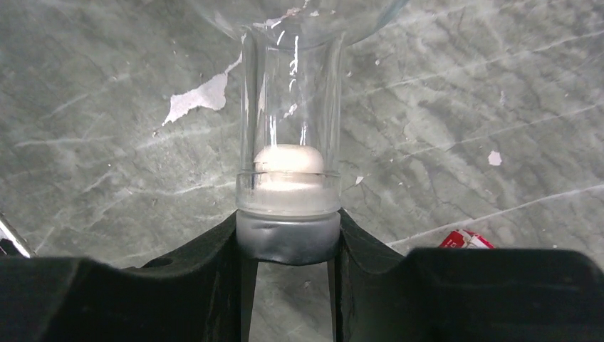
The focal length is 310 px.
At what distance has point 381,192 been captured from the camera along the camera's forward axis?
15.7cm

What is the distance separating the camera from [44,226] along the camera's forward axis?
16.4 centimetres

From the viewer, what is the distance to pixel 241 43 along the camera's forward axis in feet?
0.50

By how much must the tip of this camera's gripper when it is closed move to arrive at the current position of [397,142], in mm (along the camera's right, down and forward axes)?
(51, -32, 5)

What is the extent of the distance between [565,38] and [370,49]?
0.309 feet

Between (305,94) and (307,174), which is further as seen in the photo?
(305,94)

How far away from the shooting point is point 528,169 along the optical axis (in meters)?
0.15

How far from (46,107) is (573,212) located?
27.6cm

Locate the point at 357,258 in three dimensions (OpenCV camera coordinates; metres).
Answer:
(0.012, 0.022, 0.077)

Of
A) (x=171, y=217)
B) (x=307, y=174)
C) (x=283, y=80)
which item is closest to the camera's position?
(x=307, y=174)

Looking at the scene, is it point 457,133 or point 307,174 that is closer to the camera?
point 307,174

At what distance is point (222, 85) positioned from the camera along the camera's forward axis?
0.509ft

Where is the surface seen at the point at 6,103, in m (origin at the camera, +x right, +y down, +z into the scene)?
(-0.157, -0.034, 0.160)

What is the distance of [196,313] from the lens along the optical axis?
0.06 m

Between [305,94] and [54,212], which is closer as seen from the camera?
[305,94]

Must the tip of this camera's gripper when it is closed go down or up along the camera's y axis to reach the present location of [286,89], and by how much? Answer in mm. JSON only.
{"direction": "up", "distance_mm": 55}

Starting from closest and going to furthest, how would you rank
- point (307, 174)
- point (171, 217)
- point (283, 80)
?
point (307, 174) → point (283, 80) → point (171, 217)

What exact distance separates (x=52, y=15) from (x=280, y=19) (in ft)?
0.39

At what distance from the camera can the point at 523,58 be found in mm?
150

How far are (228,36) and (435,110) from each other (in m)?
0.11

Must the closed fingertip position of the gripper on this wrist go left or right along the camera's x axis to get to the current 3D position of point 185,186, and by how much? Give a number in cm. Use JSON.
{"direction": "left", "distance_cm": 5.8}

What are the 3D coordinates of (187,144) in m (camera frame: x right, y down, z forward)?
(-0.061, -0.013, 0.158)

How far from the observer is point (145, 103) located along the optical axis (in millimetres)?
157

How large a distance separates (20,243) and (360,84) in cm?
19.9

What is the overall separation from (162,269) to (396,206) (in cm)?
11.9

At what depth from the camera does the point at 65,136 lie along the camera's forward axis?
16.0 cm

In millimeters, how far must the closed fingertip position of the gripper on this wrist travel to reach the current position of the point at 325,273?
41
